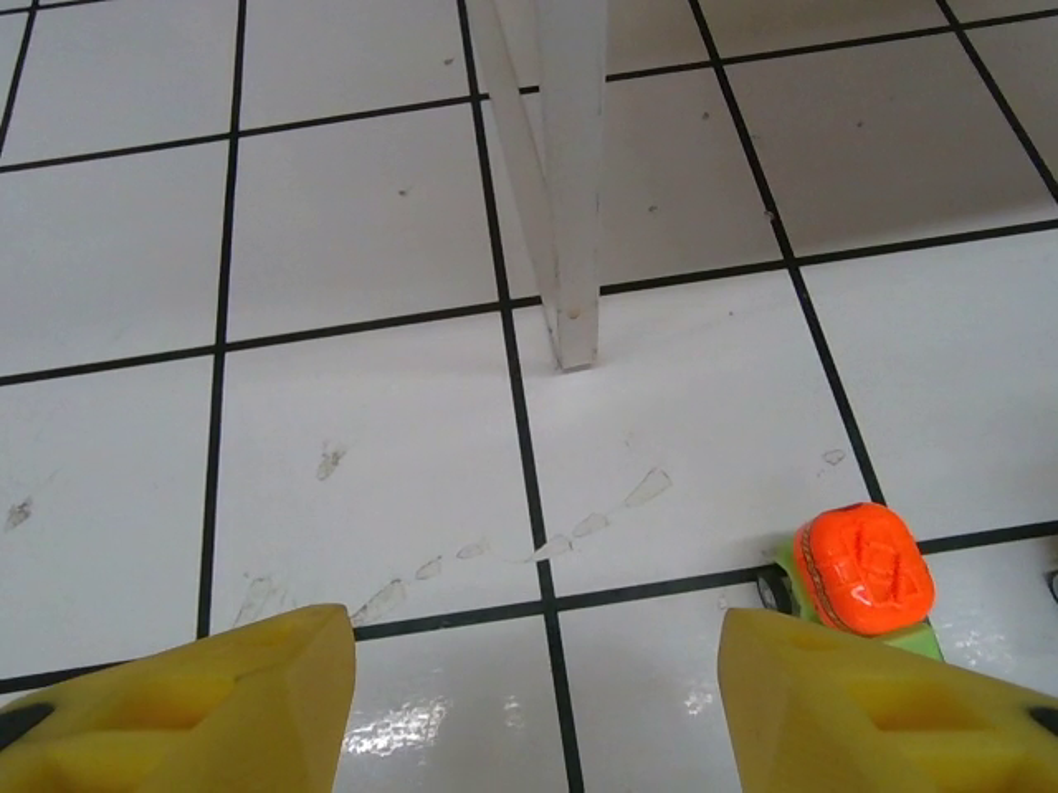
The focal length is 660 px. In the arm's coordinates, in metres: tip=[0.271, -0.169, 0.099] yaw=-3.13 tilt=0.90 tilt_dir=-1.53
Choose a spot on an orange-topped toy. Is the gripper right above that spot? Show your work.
Orange-topped toy: pixel (860, 570)
Where the gripper would land: (542, 669)
Offset right in the picture ~ 0.073 m
Offset up in the picture ~ 0.019 m
Picture right, in the arm's axes = (cos(yaw), sin(yaw)) = (cos(-3.13), sin(-3.13)) = (-1.000, -0.012)
Picture up, in the arm's axes = (-sin(yaw), cos(yaw)) = (0.012, -1.000)
Move = offset right * picture right + offset up * picture up = 0.073 * (-1.000, -0.012) + 0.019 * (0.012, -1.000) = (-0.073, -0.020) m
Goal = tip + move = (0.271, -0.169) + (-0.073, -0.020) = (0.198, -0.189) m
Length of the move = sqrt((-0.073)**2 + (-0.020)**2) = 0.076 m
Lined up (within 0.02 m)? 0.076 >= 0.02, so no
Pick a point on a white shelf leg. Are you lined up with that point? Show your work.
White shelf leg: pixel (571, 182)
Where the gripper would land: (542, 669)
Offset right in the picture ~ 0.007 m
Offset up in the picture ~ 0.090 m
Picture right, in the arm's axes = (cos(yaw), sin(yaw)) = (cos(-3.13), sin(-3.13)) = (-1.000, -0.012)
Picture up, in the arm's axes = (-sin(yaw), cos(yaw)) = (0.012, -1.000)
Move = offset right * picture right + offset up * picture up = 0.007 * (-1.000, -0.012) + 0.090 * (0.012, -1.000) = (-0.006, -0.090) m
Goal = tip + move = (0.271, -0.169) + (-0.006, -0.090) = (0.265, -0.259) m
Length of the move = sqrt((-0.006)**2 + (-0.090)**2) = 0.090 m
Lined up (within 0.02 m)? 0.090 >= 0.02, so no
